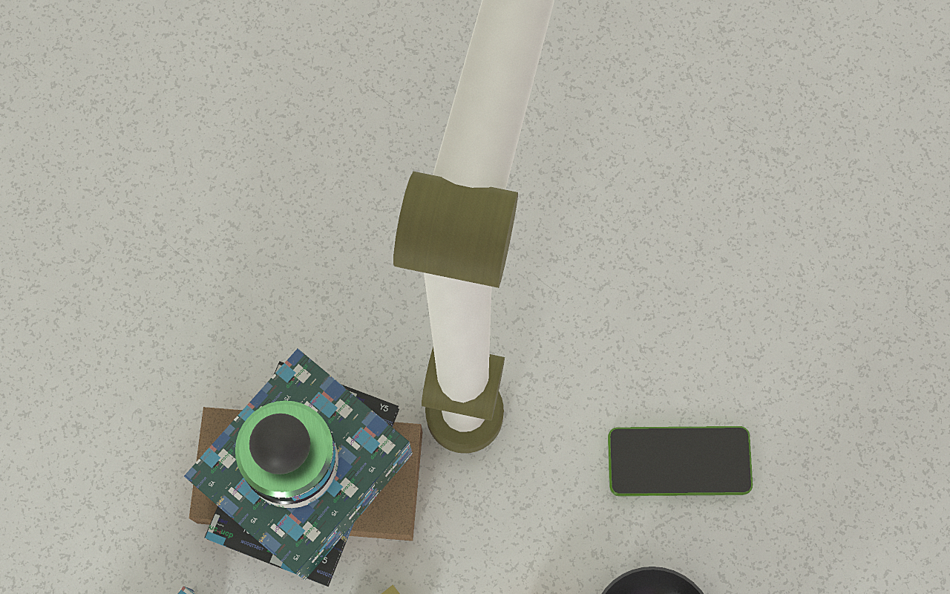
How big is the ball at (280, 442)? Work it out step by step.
Physical size: about 5.0 cm
Edge pixels: (258, 465), (301, 422)
Apparent size = sqrt((301 - 258)^2 + (465 - 422)^2) = 61 px
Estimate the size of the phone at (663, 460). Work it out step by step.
Physical size: about 14.2 cm
Edge pixels: (609, 461), (750, 460)
Apparent size = sqrt((750 - 609)^2 + (461 - 460)^2) = 141 px
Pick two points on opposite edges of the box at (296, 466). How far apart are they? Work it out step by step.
Physical size: about 15.5 cm
Edge pixels: (244, 528), (356, 397)
Apparent size = sqrt((356 - 244)^2 + (528 - 397)^2) = 172 px
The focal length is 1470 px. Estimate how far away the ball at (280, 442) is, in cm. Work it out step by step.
Depth = focal length * physical size / apparent size = 1470 * 5.0 / 61 = 120.5 cm
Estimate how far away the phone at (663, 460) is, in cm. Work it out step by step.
Depth = focal length * physical size / apparent size = 1470 * 14.2 / 141 = 148.0 cm
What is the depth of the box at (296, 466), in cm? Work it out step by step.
Depth = focal length * physical size / apparent size = 1470 * 15.5 / 172 = 132.5 cm
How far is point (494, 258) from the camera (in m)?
0.865
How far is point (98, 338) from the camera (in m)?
1.517
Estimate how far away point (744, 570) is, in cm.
145.4
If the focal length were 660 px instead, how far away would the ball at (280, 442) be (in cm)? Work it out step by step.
Depth = focal length * physical size / apparent size = 660 * 5.0 / 61 = 54.1 cm
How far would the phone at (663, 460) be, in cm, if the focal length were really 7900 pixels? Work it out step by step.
Depth = focal length * physical size / apparent size = 7900 * 14.2 / 141 = 795.6 cm
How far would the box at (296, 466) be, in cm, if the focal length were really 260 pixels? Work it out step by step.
Depth = focal length * physical size / apparent size = 260 * 15.5 / 172 = 23.4 cm
